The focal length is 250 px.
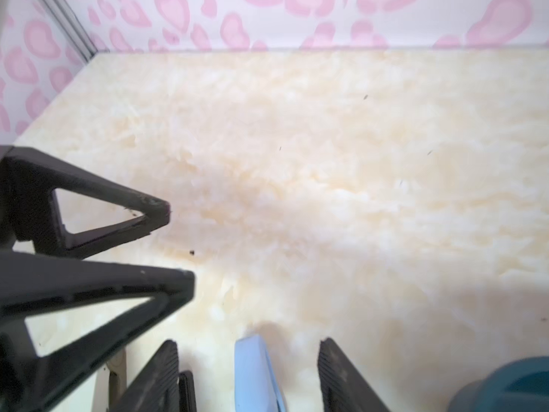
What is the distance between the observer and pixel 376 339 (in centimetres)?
20.7

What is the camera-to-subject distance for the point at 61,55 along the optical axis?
0.539m

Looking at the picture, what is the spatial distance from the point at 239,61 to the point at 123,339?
0.435 meters

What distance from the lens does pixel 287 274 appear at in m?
0.240

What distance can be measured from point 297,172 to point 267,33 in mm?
290

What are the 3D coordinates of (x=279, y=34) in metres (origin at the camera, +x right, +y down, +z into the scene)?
(0.005, -0.276, 0.440)

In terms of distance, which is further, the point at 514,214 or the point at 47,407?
the point at 514,214

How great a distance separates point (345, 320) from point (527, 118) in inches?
10.82

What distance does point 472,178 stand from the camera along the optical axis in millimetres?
265

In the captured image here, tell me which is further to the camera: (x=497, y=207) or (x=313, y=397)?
(x=497, y=207)

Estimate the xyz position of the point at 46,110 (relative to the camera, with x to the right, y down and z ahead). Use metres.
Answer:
(-0.459, -0.181, 0.456)

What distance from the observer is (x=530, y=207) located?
0.804 ft

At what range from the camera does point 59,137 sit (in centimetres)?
40.4

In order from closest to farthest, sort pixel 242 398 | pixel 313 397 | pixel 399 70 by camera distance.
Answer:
pixel 242 398 < pixel 313 397 < pixel 399 70

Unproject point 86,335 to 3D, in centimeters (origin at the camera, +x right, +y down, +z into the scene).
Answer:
(-7.5, 4.8, 9.1)

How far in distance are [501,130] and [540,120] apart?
0.035 metres

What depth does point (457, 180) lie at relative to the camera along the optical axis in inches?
10.50

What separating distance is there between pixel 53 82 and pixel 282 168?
2.030ft

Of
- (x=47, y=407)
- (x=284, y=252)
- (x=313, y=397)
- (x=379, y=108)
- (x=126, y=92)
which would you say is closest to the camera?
(x=47, y=407)

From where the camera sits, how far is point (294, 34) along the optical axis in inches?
17.05

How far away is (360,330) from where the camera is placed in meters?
0.211

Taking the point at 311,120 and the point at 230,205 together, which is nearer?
the point at 230,205

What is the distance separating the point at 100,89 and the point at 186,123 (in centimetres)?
24.8
